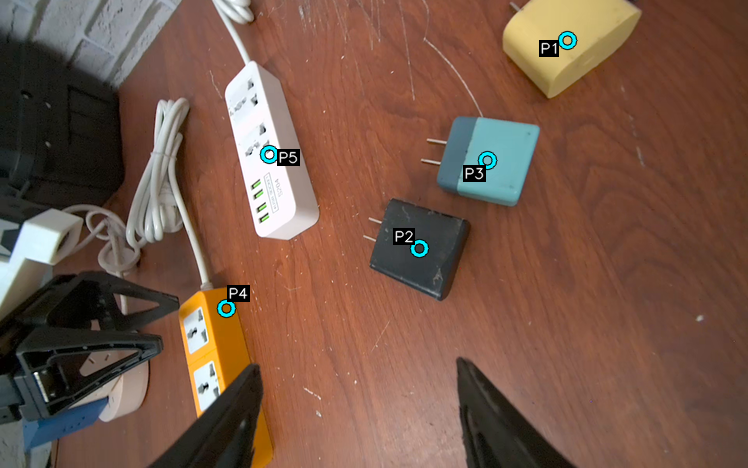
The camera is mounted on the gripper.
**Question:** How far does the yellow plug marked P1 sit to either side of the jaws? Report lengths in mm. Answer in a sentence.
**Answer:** For the fingers to line up with the yellow plug marked P1, the hand should shift 100 millimeters to the right.

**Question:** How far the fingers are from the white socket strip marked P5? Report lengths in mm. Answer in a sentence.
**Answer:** The distance separating the white socket strip marked P5 from the fingertips is 188 millimeters.

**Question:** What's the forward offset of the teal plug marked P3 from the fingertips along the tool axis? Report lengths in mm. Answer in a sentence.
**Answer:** Counting only the direction the gripper points, the teal plug marked P3 is ahead of the jaw tips by 83 millimeters.

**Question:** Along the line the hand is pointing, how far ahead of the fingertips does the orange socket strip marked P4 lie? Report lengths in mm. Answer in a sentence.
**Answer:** In the gripper's forward direction, the gap from the tips to the orange socket strip marked P4 measures 141 millimeters.

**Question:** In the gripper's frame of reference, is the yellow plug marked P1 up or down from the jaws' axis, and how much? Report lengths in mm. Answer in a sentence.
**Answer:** From the hand camera's perspective, the yellow plug marked P1 is offset from the gripper centerline by 109 millimeters up.

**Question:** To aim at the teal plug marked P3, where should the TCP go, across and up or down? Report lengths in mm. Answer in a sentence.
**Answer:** Relative to where the gripper currently aims, the teal plug marked P3 lies 66 millimeters to the right and 56 millimeters up.

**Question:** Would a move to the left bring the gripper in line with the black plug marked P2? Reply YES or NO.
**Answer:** NO

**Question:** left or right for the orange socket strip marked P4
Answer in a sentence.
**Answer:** The orange socket strip marked P4 is positioned to the gripper's left.

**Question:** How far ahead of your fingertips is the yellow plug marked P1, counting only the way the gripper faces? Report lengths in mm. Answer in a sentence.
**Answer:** The approach depth from the fingertips to the yellow plug marked P1 is about 95 millimeters.

